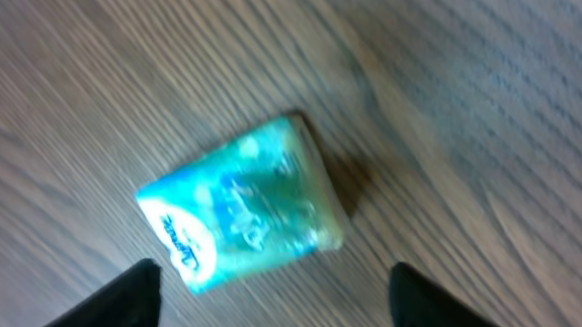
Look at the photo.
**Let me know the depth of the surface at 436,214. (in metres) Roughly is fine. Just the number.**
0.14

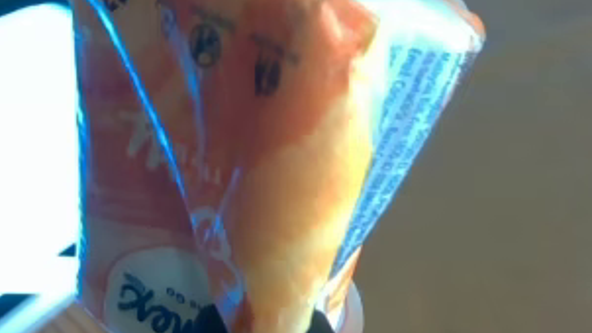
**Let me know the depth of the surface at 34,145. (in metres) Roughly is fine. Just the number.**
0.17

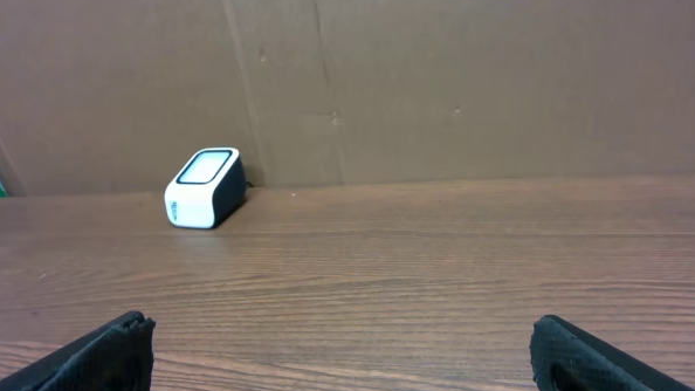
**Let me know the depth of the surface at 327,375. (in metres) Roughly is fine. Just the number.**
0.31

